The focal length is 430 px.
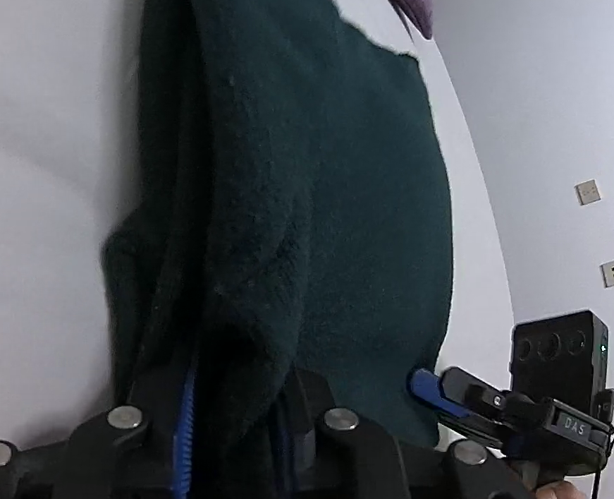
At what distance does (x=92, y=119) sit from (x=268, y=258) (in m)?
0.063

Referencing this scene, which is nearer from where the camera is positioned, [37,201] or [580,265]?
[37,201]

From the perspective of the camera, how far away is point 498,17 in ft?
5.808

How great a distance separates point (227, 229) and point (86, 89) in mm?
59

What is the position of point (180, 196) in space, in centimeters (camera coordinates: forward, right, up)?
(11.0, -3.3, 1.4)

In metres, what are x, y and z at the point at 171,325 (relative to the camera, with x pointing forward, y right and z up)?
(0.102, -0.033, -0.019)

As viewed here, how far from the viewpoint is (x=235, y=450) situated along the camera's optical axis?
0.097 m

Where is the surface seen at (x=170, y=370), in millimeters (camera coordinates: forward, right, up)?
(95, -31, -29)

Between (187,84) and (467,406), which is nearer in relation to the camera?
(187,84)

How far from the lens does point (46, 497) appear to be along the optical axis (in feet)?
0.196

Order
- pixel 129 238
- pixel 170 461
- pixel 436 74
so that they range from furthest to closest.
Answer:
pixel 436 74 > pixel 129 238 > pixel 170 461

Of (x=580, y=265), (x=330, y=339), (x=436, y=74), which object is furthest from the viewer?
(x=580, y=265)

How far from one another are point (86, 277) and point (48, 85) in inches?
2.11

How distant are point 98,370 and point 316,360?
0.259ft

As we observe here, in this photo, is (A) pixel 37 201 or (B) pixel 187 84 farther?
(B) pixel 187 84

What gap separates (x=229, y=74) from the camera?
0.112m

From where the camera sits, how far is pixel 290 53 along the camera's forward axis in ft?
0.446

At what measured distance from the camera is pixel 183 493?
68mm

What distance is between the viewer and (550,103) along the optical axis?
4.988ft

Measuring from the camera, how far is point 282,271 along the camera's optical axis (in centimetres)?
10.7

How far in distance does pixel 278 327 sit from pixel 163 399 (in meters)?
0.032

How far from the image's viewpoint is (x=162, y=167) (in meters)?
0.118

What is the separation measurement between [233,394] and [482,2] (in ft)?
7.779
